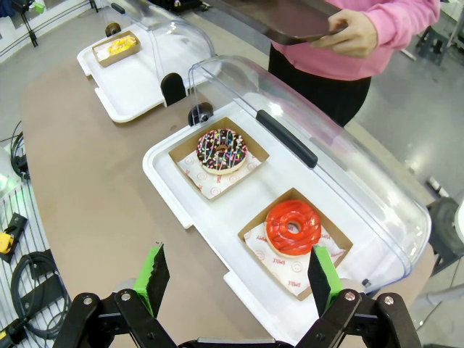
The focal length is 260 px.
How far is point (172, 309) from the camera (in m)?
0.375
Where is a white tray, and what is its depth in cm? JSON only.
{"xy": [127, 90], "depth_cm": 61.8}
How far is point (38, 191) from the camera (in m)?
0.482
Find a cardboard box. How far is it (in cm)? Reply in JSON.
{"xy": [342, 241], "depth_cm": 40.0}
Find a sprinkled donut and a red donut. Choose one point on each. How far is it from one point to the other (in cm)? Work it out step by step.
Sprinkled donut: at (221, 148), depth: about 47.7 cm
Red donut: at (297, 213), depth: about 40.8 cm
Gap in the image plane: about 16.5 cm
Depth gap = 47.7 - 40.8 = 6.9 cm
Straight-line distance = sqrt(gap in the image plane^2 + depth gap^2) = sqrt(16.5^2 + 6.9^2) = 17.9 cm
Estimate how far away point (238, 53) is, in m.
2.126
